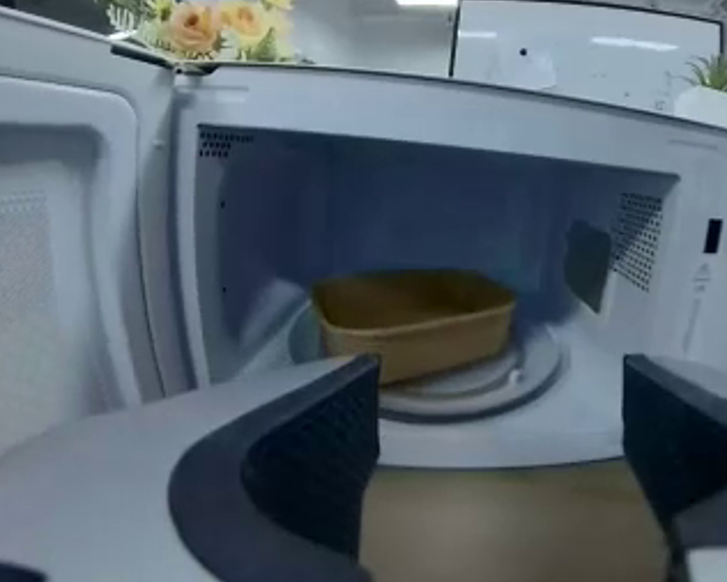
The spot at pixel (541,440) and the spot at pixel (539,217): which is further from the camera? That's the spot at pixel (539,217).
The spot at pixel (316,212) and the spot at pixel (567,251): which is further from the camera? That's the spot at pixel (316,212).
The spot at pixel (406,104) and the spot at pixel (297,341): which is further from the camera? That's the spot at pixel (297,341).
Estimate how far from the lens the spot at pixel (406,401) is. I'd estimate 24.5 centimetres.
